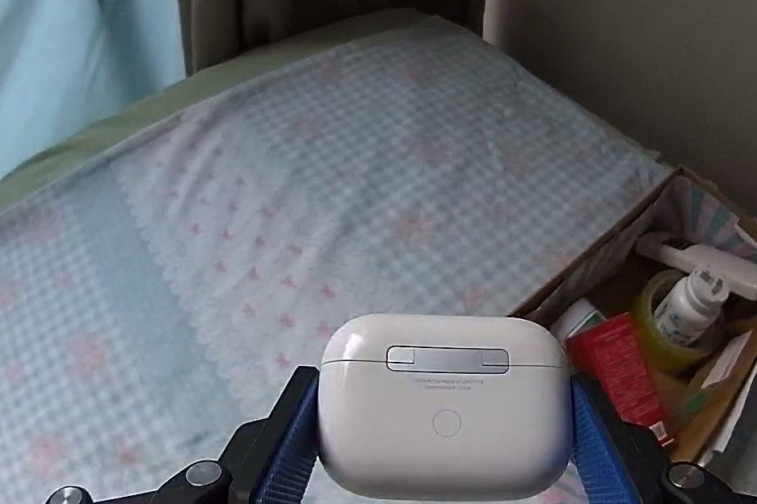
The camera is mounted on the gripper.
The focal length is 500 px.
Operator: Estimate the width of the white earbud case @ x=448, y=409: is it above 10 cm?
Robot: No.
Operator: The white earbud case @ x=448, y=409 doesn't move. Which way, right or left, does the box @ x=687, y=204 need to travel in the image to reach it?
Robot: Left.
Operator: If the robot picked up the box @ x=687, y=204, which way would it have to carry it in the image to reach the white earbud case @ x=448, y=409, down or up?
Robot: Down.
Operator: The box @ x=687, y=204 stays put while the white earbud case @ x=448, y=409 is moved to it. Is that move closer to the camera or farther from the camera?
Robot: Farther.
